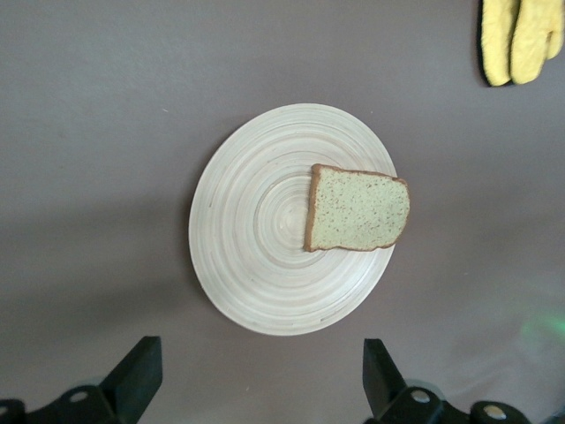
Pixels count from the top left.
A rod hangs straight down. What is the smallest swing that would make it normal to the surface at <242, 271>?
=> 13 deg
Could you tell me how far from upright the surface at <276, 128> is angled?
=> 67 deg
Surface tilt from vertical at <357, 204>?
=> 76 deg
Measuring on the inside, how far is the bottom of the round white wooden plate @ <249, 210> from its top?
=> 2.9cm
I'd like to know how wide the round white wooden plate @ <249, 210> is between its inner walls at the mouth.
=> 28.0cm
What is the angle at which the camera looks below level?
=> 63 deg
